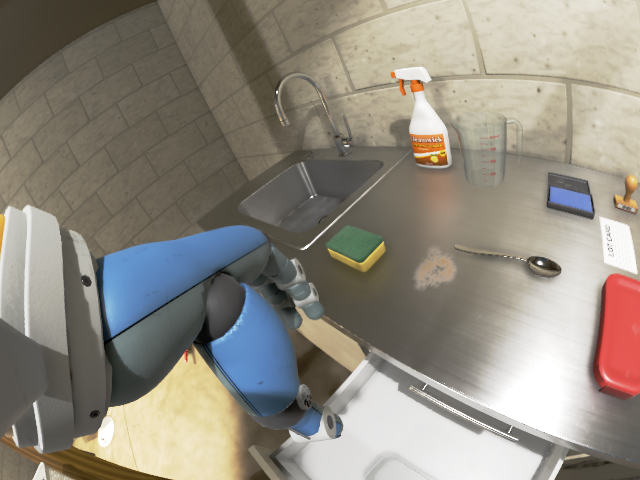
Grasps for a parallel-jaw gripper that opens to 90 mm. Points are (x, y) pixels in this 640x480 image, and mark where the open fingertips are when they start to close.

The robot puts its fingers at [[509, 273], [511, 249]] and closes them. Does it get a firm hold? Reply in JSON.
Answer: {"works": true}

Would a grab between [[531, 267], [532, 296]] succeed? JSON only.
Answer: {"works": false, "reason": "finger_hits_object"}

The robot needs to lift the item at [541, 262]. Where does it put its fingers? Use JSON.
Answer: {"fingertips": [[518, 275], [519, 253]]}

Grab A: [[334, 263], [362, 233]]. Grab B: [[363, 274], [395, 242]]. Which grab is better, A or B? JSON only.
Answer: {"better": "A", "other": "off_balance"}

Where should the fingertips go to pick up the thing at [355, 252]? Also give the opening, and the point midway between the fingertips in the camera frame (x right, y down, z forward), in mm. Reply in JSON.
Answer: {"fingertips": [[344, 268], [386, 243]], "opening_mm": 90, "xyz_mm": [82, 29, 435]}

